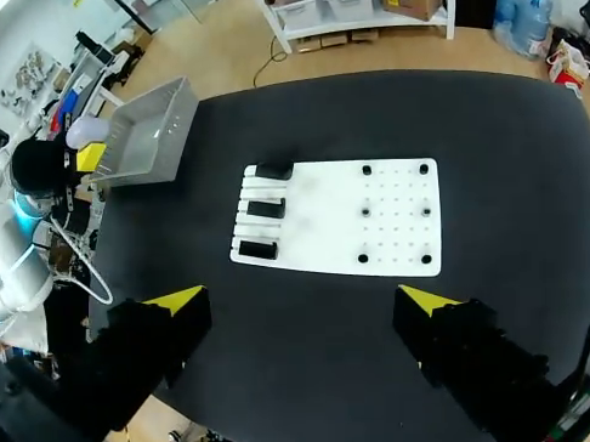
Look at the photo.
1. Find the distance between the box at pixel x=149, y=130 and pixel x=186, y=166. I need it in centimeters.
24.5 centimeters
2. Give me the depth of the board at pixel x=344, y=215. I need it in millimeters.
338 millimeters
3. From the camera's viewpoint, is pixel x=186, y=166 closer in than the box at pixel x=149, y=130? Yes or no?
yes
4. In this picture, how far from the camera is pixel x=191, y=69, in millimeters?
1998 millimeters
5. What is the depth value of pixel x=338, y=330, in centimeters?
30.9 centimeters
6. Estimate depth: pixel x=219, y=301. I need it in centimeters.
38.1 centimeters
